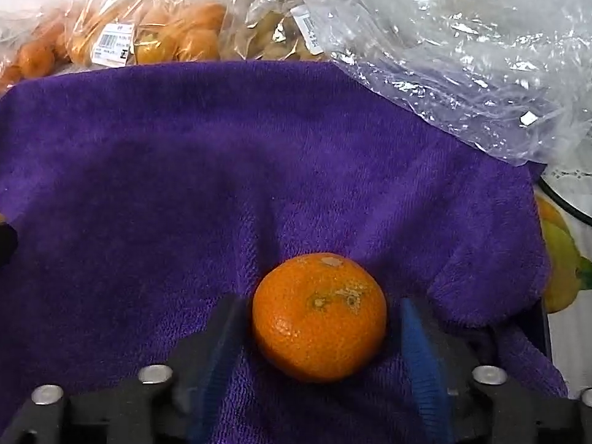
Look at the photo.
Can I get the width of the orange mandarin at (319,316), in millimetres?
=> 40 millimetres
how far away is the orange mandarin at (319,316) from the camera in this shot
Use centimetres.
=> Roughly 10.3 centimetres from the viewpoint.
